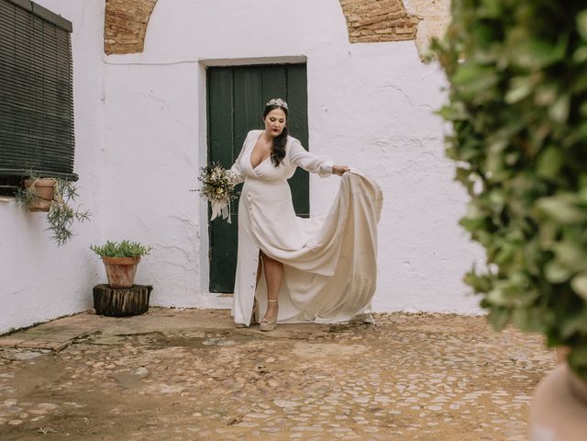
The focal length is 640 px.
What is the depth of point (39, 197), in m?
5.566
